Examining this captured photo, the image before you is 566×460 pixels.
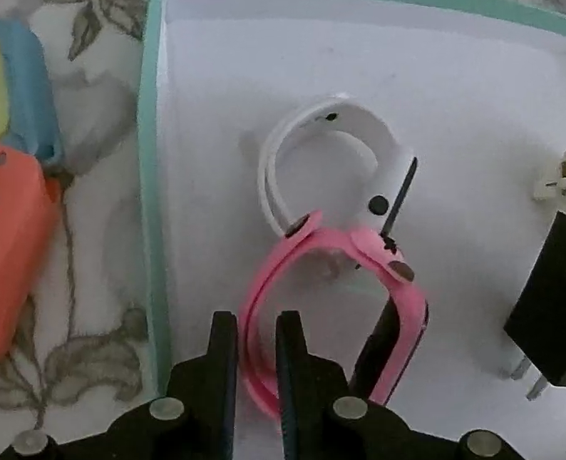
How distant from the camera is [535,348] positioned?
0.436 feet

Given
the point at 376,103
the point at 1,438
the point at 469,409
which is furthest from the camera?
the point at 376,103

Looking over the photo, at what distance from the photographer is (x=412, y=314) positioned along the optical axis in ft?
0.37

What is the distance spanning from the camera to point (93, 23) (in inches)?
6.20

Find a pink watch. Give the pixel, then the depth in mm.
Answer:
(328, 294), 148 mm

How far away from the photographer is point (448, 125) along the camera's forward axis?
6.93 inches

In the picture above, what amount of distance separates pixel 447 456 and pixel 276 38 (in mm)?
159

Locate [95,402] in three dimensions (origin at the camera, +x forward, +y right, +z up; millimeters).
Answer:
(126, -60, -57)

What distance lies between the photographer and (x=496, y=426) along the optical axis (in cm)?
14.9

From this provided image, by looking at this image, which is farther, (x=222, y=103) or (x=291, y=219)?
(x=222, y=103)

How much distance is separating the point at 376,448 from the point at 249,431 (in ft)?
0.23

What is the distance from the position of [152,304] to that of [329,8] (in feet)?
0.45

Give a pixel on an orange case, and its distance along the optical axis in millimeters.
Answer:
(4, 265), 113 millimeters

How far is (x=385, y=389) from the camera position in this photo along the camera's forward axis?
12.5 centimetres

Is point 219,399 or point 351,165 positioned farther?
point 351,165

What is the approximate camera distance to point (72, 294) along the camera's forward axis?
0.436 feet

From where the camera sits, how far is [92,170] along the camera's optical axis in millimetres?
144

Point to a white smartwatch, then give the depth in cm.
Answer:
(336,168), 15.9 cm

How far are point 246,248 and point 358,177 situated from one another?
50mm

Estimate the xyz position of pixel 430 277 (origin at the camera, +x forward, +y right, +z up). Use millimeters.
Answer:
(157, 55, -18)

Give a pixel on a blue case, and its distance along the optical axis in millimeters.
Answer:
(8, 100), 126 millimeters
